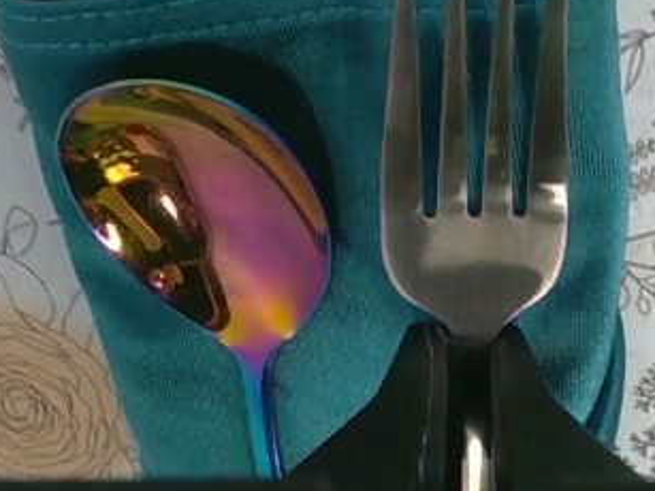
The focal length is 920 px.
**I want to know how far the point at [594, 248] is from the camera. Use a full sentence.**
The estimated depth of the point at [594, 248] from the camera is 13.8 centimetres.

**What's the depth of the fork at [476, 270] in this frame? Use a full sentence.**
Relative to the camera, the fork at [476, 270] sits at a depth of 12.9 centimetres.

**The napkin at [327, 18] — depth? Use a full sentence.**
From the viewpoint of this photo, the napkin at [327, 18] is 13.0 centimetres away.

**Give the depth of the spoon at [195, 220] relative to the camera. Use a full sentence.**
The spoon at [195, 220] appears at a camera distance of 14.0 centimetres.

